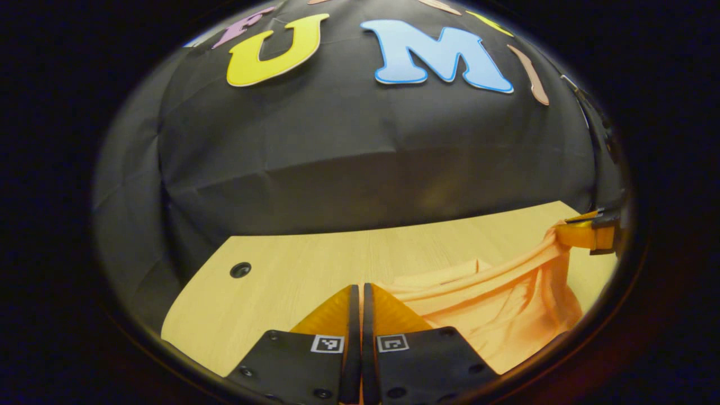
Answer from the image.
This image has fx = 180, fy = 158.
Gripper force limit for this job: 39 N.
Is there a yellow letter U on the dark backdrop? Yes, a yellow letter U is on the dark backdrop.
Estimate the distance from the camera to point (284, 90). Measured from the camera, point (284, 90) is 11.4 inches away.
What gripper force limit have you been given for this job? 39 N
depth of the light wooden table seen at (292, 270) The camera sees the light wooden table seen at (292, 270) at a depth of 11.3 inches.
How far away from the viewer does point (513, 237) sit? The z-distance from the camera to point (513, 237) is 10.6 inches.
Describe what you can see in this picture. Your black and orange gripper fingers are over a pale wooden table where another gripper at the right is at an orange cloth, with colourful letters on a black backdrop behind.
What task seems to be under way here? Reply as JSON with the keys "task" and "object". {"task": "handling or folding a piece of fabric on a table", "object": "orange cloth"}
